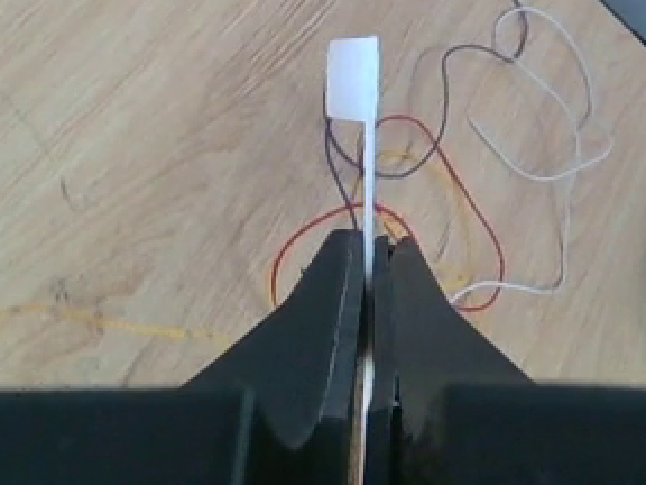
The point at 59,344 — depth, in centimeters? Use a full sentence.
Looking through the camera, the point at 59,344 is about 36.3cm away.

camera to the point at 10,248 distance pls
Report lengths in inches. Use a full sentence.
The distance between the lens and the point at 10,248 is 14.3in.

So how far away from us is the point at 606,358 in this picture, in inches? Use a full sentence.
The distance from the camera to the point at 606,358 is 21.3in.

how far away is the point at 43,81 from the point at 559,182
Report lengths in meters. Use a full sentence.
The segment joining the point at 559,182 and the point at 43,81 has a length of 0.334m.

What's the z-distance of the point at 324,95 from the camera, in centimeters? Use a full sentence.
From where the picture was taken, the point at 324,95 is about 48.1cm away.

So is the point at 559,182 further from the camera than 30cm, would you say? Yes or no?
Yes.

